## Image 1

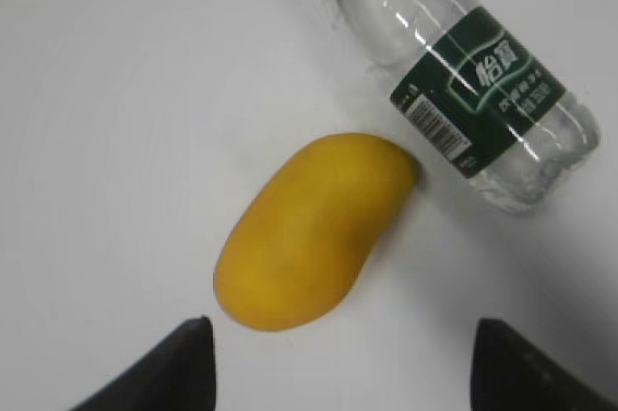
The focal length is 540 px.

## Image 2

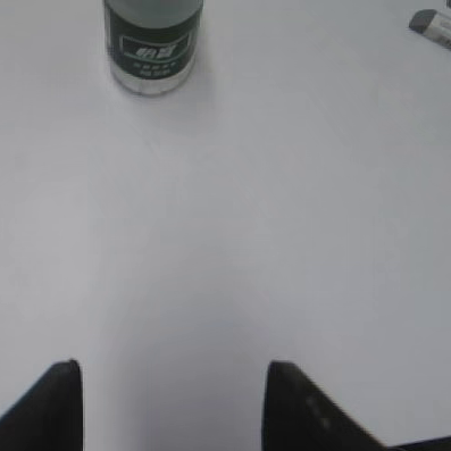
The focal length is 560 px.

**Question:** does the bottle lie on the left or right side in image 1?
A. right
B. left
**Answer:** A.

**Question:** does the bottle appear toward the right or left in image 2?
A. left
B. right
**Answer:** A.

